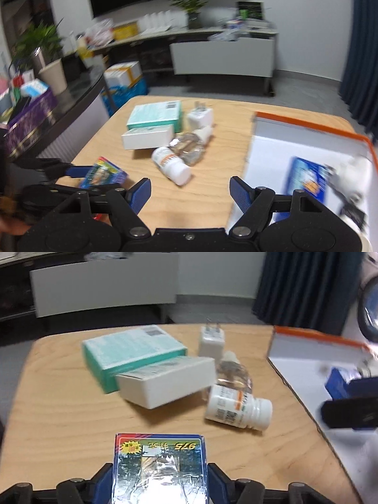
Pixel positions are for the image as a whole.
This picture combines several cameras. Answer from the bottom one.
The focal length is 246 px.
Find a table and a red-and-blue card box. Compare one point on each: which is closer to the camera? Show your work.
Table: at (69, 418), depth ≈ 22.0 cm
Red-and-blue card box: at (159, 484), depth ≈ 12.8 cm
Comparison: 12.8 < 22.0
Answer: red-and-blue card box
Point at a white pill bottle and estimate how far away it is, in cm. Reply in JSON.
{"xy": [237, 408], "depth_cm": 20.5}
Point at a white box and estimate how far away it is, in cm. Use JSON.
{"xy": [165, 385], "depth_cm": 20.1}
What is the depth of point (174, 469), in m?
0.13
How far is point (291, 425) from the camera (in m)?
0.23
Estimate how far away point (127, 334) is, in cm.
28.2
